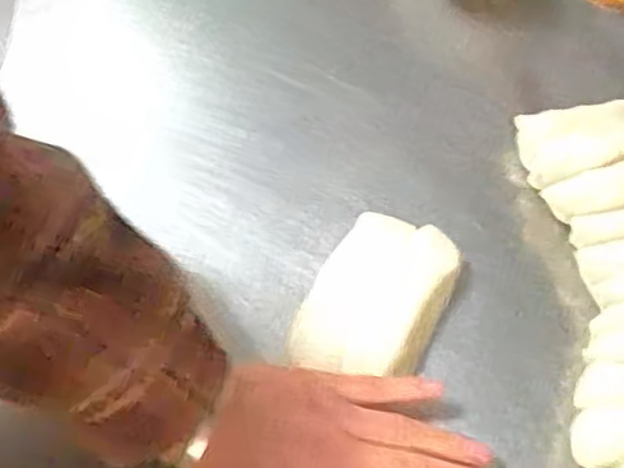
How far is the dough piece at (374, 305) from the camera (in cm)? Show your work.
Endpoints: (412, 224), (342, 374)
Real size: about 9.6 cm
Size in pixels = sqrt((412 - 342)^2 + (374 - 224)^2) = 166 px
Focal length: about 770 px
Depth = focal length * real size / size in pixels = 770 * 9.6 / 166 = 44.5 cm
